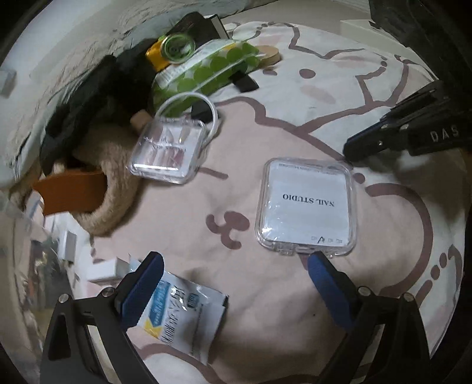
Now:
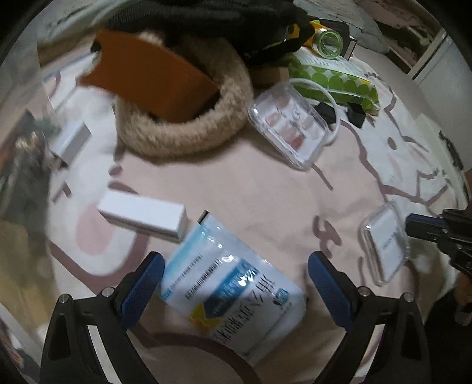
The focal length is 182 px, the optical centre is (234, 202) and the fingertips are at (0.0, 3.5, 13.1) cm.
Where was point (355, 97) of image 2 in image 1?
[234, 67]
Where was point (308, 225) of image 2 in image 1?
[204, 228]
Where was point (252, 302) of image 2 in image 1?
[173, 309]
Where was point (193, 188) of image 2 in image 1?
[127, 241]
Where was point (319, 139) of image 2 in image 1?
[196, 142]
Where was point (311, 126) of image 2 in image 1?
[188, 135]
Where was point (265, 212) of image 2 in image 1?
[168, 235]
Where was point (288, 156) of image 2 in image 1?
[169, 180]
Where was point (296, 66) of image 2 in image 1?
[160, 93]
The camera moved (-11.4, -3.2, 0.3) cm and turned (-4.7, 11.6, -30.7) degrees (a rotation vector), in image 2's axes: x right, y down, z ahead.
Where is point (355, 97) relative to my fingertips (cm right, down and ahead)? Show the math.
Same point in image 1: (234, 67)
Lens distortion: too large to triangulate
Depth by eye ≈ 18.7 cm
Right of the camera ≈ 17.8 cm
Down from the camera ≈ -15.2 cm
Offset = (right, down, depth) - fingertips = (17.8, -15.2, 18.7) - (0.0, 3.5, 13.1) = (17.8, -18.7, 5.6) cm
Is that point where the fingertips would close? no
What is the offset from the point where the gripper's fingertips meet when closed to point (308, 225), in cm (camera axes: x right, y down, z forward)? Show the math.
Same point in image 1: (204, 228)
Lens distortion: small
Corrected for the turn = (204, 228) rotated by (4.7, -11.6, 30.7) degrees = (160, 185)
Disparity in x = 160 - 308 = -148 px
Pixels from centre = 160 - 234 = -74 px
Depth = (focal length · move right - pixels from centre · move ahead) / disparity = (182 · (-11.4) - (-74) · 0.3) / (-148) = (-2074.8 - (-22.2)) / (-148) = -2052.6 / (-148) = 13.9 cm
Right of the camera ≈ 6.1 cm
Down from the camera ≈ 1.9 cm
Offset = (right, down, depth) - fingertips = (6.1, 1.9, 13.9) - (0.0, 3.5, 13.1) = (6.1, -1.6, 0.8) cm
Is that point where the fingertips would close? no
